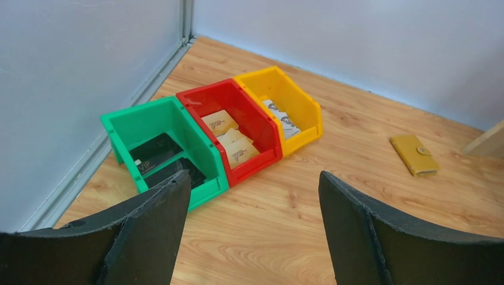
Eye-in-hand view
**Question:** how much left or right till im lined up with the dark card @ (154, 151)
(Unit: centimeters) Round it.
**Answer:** Left: 17 cm

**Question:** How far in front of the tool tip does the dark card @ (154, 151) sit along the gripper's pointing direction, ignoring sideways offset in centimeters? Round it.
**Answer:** 19 cm

